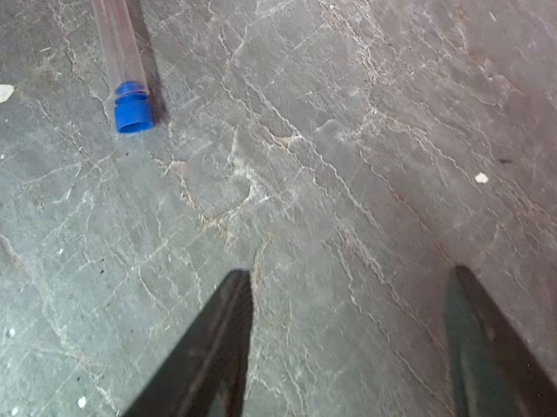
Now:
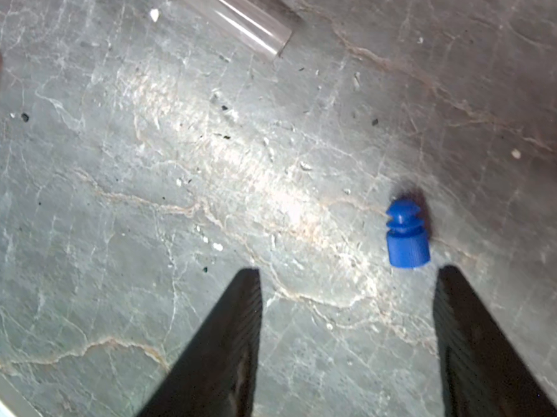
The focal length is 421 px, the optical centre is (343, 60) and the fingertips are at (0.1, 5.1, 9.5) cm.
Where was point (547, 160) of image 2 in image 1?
out of view
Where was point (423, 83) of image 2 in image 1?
[39, 293]
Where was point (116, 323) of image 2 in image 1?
out of view
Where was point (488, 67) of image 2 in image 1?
[102, 302]
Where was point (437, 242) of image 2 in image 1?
out of view
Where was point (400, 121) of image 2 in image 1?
out of view
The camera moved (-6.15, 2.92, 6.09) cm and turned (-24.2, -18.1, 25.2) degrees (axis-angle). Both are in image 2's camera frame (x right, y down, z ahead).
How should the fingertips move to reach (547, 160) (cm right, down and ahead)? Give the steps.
In image 1: out of view, so can't triangulate
Depth: about 15.8 cm
Right of the camera: about 7.7 cm
Down from the camera: about 3.5 cm
Offset = (right, down, depth) - fingertips = (7.7, 3.5, 15.8) - (0.1, 5.1, 9.5) = (7.6, -1.6, 6.3) cm
Between the fingers? no
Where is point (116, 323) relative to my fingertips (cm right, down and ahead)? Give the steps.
In image 1: out of view, so can't triangulate
Depth: about 18.7 cm
Right of the camera: about -10.1 cm
Down from the camera: about 11.0 cm
Offset = (right, down, depth) - fingertips = (-10.1, 11.0, 18.7) - (0.1, 5.1, 9.5) = (-10.2, 5.9, 9.2) cm
Between the fingers? no
